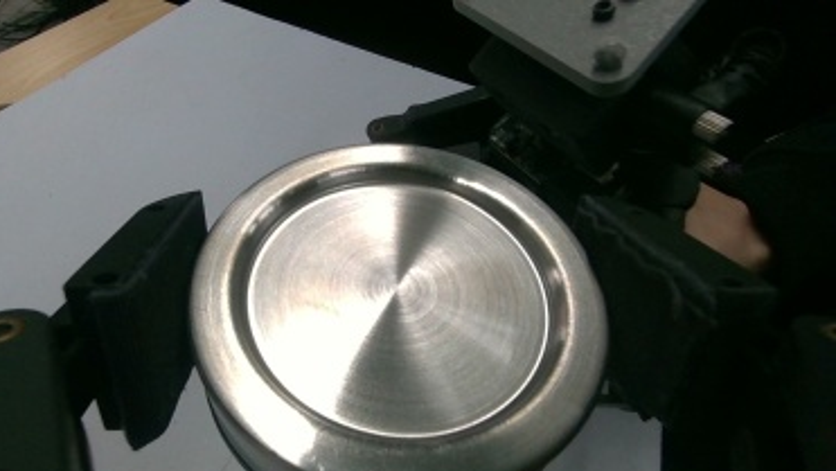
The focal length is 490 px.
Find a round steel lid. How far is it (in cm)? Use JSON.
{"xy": [399, 332], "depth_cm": 7.9}
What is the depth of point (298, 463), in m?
0.066
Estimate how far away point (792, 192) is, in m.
0.192
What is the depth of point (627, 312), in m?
0.084
